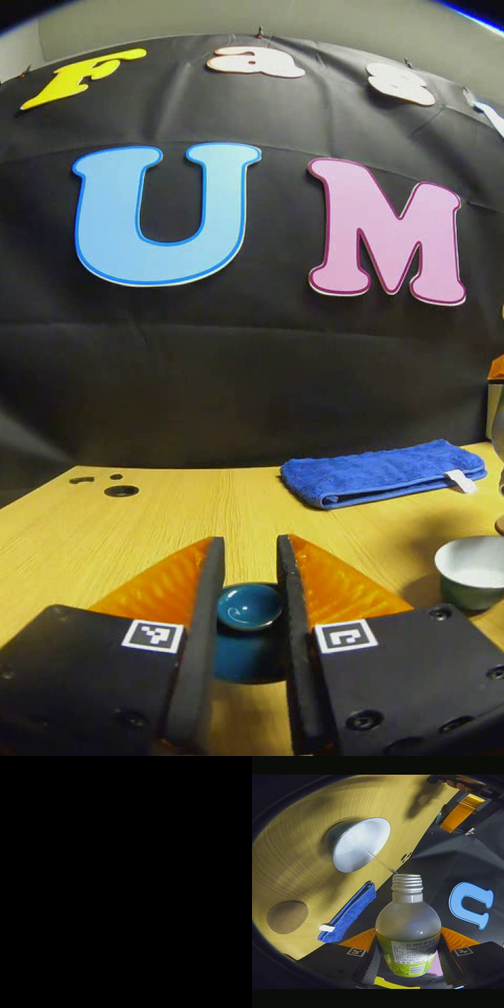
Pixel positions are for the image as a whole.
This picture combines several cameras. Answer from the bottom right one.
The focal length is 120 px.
Between pixel (x=324, y=891) and pixel (x=458, y=951), the nearer to the camera turns out to be pixel (x=458, y=951).
The distance separating pixel (x=471, y=926) and pixel (x=500, y=866) is roughly 0.437 m.
Pixel (x=408, y=891) has a depth from the camera of 0.081 m.
Pixel (x=500, y=866) appears at a camera distance of 0.322 m.
Measured from the camera, pixel (x=488, y=846) is 0.366 m away.
Between pixel (x=497, y=886) and pixel (x=488, y=846), the distance is 0.273 m.
